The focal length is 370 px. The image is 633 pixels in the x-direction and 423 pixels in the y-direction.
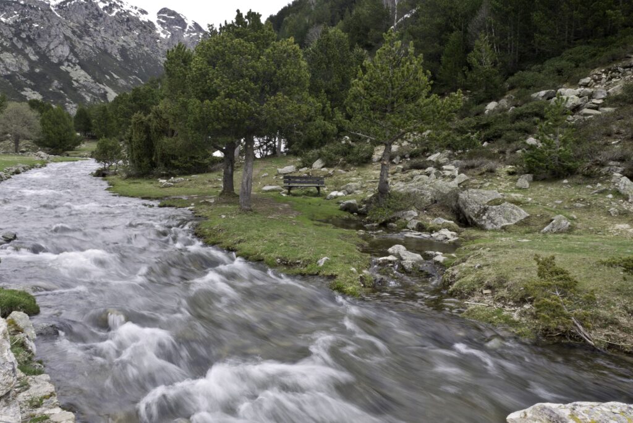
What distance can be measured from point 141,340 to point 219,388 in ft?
8.73

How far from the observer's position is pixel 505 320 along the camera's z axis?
944cm

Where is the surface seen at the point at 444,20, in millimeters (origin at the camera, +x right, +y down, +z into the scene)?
(20523, -30759, 58844)

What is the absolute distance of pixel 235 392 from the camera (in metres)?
7.01

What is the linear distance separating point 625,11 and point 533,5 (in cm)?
1094

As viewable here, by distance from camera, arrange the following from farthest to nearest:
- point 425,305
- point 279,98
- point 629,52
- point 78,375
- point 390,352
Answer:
point 629,52, point 279,98, point 425,305, point 390,352, point 78,375

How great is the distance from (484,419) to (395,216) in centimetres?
1540

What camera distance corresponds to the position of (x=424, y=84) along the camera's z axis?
21844 mm

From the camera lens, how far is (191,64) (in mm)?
22938

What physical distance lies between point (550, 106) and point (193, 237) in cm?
2272

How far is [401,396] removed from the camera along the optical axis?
7145 mm

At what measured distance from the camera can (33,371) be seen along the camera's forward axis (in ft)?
20.8

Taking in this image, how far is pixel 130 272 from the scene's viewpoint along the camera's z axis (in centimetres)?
1291

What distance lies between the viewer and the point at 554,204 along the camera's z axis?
1952 cm

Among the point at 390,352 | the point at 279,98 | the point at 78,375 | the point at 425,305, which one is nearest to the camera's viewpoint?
the point at 78,375

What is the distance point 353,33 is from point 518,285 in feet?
255

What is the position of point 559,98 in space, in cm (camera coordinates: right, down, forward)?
(1473, -683, 2216)

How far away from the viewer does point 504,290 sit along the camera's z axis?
10.5 m

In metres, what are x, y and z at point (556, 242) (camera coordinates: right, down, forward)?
(9.39, 1.20, 14.34)

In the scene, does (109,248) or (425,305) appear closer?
(425,305)

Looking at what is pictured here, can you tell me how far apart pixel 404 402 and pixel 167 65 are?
38.0m

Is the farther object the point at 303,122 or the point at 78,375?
the point at 303,122

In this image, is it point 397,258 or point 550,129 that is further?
point 550,129
